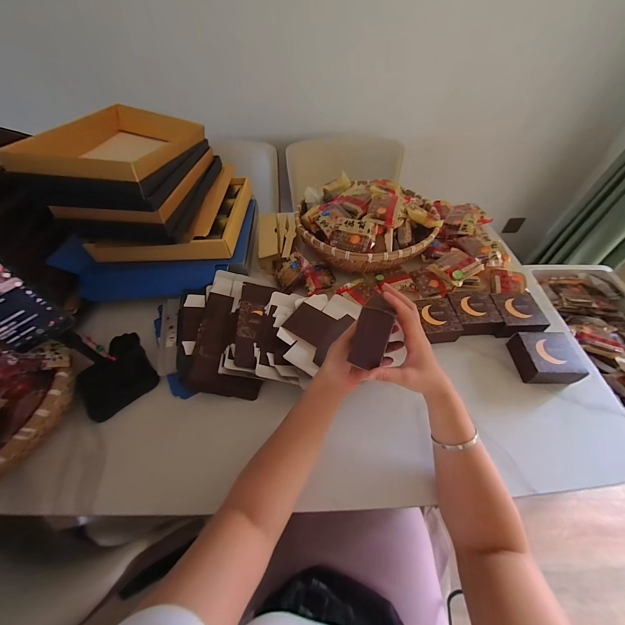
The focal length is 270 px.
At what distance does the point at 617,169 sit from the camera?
0.980 meters

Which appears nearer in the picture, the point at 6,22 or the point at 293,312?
the point at 293,312

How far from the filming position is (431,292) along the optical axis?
60.9 cm

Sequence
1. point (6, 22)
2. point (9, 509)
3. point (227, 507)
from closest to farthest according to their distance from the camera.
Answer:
point (227, 507), point (9, 509), point (6, 22)

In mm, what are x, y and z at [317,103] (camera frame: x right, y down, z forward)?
(25, -1008, 1296)

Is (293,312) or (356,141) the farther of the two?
(356,141)

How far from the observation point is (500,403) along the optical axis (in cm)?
49.2

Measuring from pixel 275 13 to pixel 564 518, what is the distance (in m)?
2.115

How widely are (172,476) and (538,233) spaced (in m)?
1.843

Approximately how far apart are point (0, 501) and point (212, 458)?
0.316 m

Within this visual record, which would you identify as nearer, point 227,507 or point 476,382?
point 227,507

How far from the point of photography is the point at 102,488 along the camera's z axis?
0.438 metres

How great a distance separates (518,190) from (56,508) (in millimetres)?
1987

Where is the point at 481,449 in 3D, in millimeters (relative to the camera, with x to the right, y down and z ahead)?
(230, 186, 367)

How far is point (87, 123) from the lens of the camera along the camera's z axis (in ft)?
1.998

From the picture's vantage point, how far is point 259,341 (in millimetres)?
527

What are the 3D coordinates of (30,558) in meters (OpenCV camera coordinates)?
(-0.589, 0.513, 0.562)

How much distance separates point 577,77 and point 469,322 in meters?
1.402

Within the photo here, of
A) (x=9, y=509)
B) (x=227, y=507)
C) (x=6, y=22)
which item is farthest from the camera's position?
(x=6, y=22)

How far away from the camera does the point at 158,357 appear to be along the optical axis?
54.4 cm

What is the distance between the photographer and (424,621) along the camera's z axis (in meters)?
0.456

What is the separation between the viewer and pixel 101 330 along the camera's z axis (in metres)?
0.634

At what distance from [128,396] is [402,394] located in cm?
52.8
